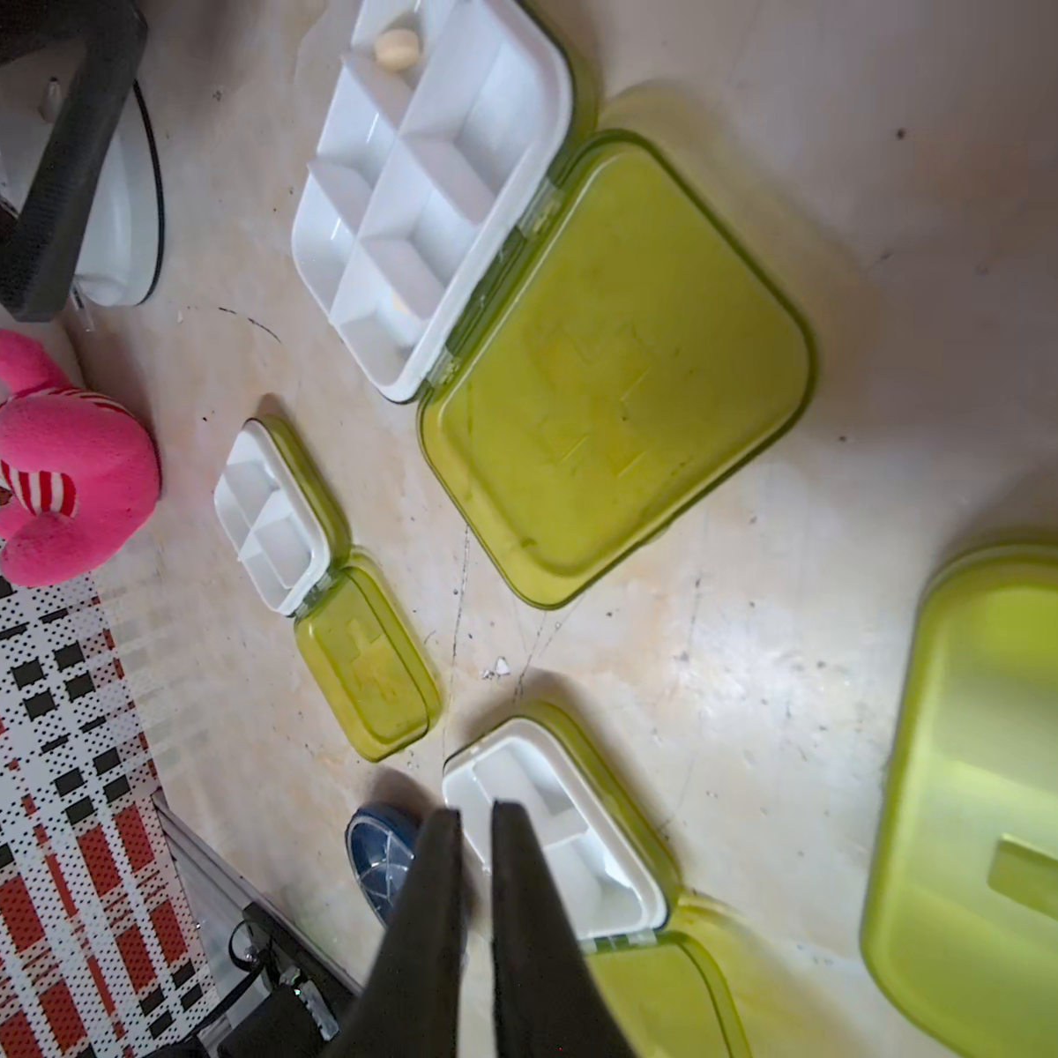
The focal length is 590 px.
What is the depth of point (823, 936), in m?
0.150
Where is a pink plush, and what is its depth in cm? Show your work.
Location: (72, 457)
Edge pixels: (48, 357), (89, 569)
Span in pixels = sqrt((89 - 48)^2 + (569 - 357)^2) = 216 px
True span: about 11.7 cm
Distance from the camera = focal length * true span / span in pixels = 590 * 11.7 / 216 = 32.0 cm
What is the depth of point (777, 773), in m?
0.146
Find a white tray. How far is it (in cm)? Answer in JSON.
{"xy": [443, 137], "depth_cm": 13.9}
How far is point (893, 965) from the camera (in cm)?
12.0
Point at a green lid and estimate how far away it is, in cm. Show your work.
Location: (631, 372)
Edge pixels: (446, 488), (734, 243)
Span in pixels = sqrt((734 - 446)^2 + (488 - 243)^2) = 378 px
True span: about 9.8 cm
Distance from the camera = focal length * true span / span in pixels = 590 * 9.8 / 378 = 15.3 cm
